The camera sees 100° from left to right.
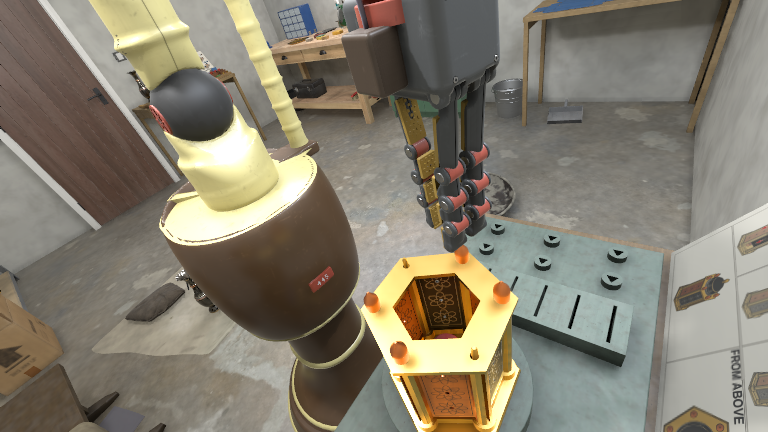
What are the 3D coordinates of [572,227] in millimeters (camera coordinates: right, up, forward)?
(997, -61, 1701)

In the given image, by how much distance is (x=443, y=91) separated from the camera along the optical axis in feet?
0.593

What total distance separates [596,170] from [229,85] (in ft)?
13.131

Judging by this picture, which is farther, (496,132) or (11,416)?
(496,132)

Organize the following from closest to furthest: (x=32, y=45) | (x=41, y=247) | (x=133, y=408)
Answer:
(x=133, y=408) < (x=32, y=45) < (x=41, y=247)

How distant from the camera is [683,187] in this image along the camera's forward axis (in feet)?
5.671

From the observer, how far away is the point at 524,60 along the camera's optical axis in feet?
7.739

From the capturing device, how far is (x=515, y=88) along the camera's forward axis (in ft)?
9.427

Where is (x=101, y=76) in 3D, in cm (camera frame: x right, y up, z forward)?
(-258.1, 127.5, 293.8)

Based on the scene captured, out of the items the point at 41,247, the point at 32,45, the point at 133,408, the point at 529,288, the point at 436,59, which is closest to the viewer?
the point at 436,59

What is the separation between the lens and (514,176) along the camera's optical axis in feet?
7.113

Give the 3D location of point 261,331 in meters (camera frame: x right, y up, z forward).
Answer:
(-0.275, -0.259, 0.721)

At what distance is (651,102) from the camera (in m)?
2.473

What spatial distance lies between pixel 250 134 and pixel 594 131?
8.333 ft

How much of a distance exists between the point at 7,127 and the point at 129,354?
232.5cm

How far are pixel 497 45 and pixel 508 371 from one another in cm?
36.5

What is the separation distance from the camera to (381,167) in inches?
106.89

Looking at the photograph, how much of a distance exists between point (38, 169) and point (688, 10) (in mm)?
5053

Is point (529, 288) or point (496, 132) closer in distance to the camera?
point (529, 288)

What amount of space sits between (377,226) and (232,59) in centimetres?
324.2

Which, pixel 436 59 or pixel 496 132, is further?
pixel 496 132

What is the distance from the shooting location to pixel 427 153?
0.892ft

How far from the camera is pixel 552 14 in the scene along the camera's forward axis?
209.0 cm
